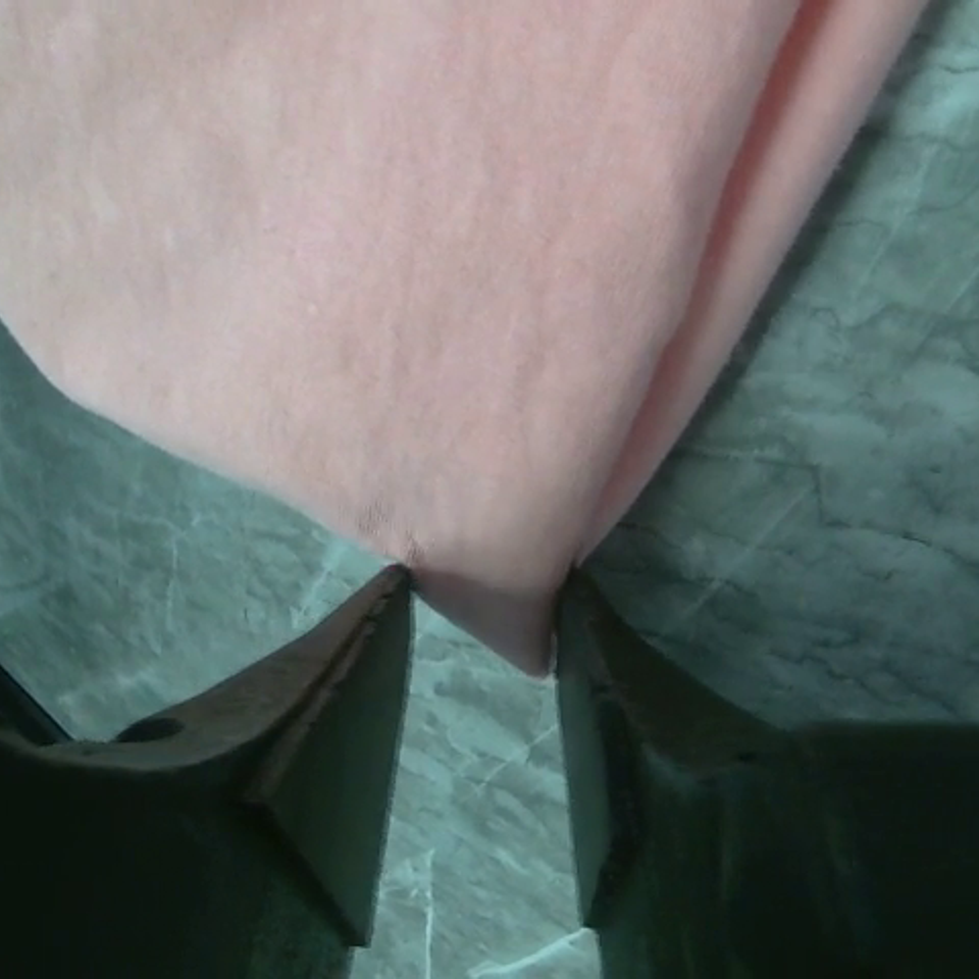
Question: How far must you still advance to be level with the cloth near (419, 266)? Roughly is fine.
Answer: approx. 3 cm

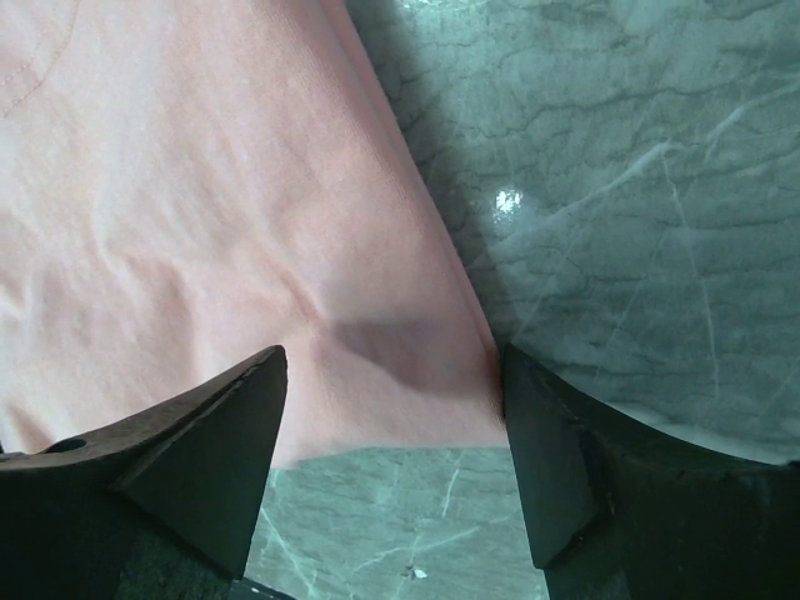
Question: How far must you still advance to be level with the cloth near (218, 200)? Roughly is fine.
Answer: approx. 4 cm

